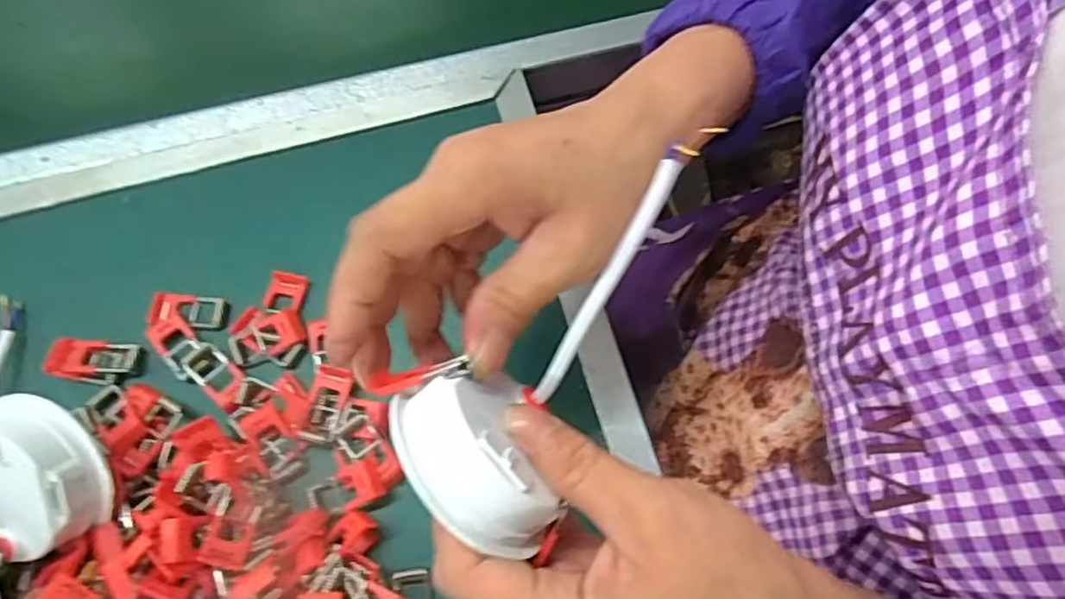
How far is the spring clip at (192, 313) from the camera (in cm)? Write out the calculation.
Opposite edges: (149, 308), (227, 315)
Actual span: about 4.0 cm
Span in pixels = sqrt((227 - 149)^2 + (315 - 308)^2) = 78 px
Focal length: about 670 px
Distance from the camera = focal length * actual span / span in pixels = 670 * 4.0 / 78 = 34.4 cm
